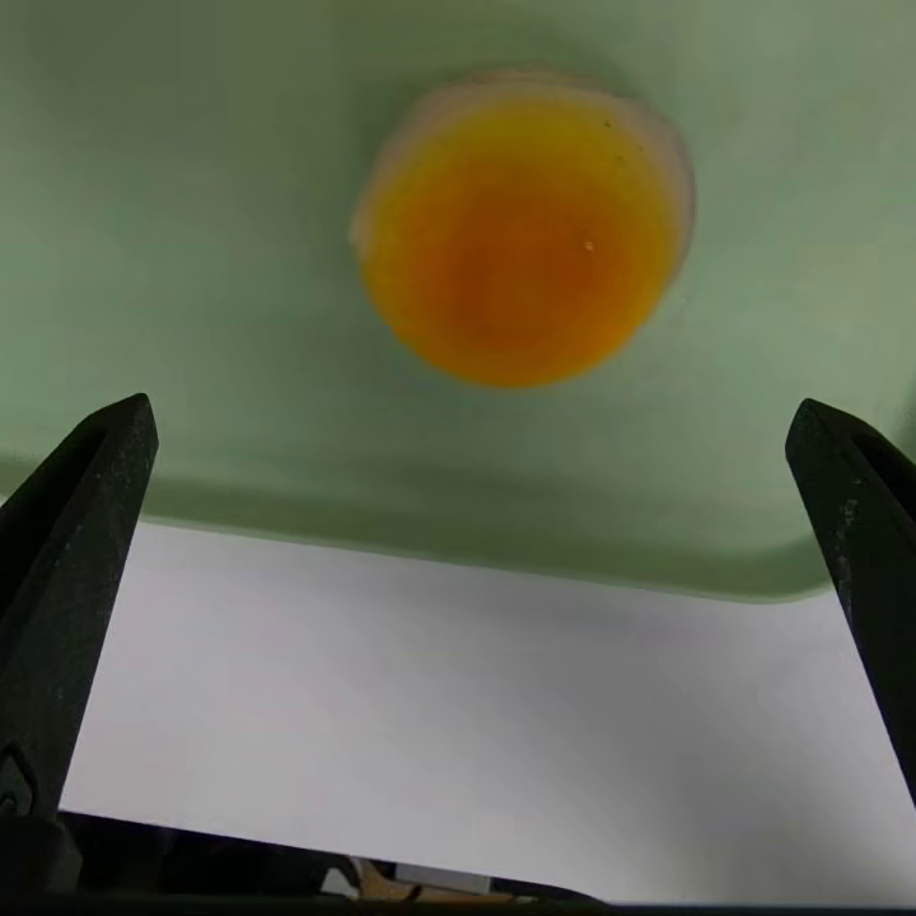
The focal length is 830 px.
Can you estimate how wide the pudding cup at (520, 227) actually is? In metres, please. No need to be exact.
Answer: about 0.06m
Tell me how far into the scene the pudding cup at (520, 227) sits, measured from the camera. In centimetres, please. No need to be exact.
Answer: about 14cm
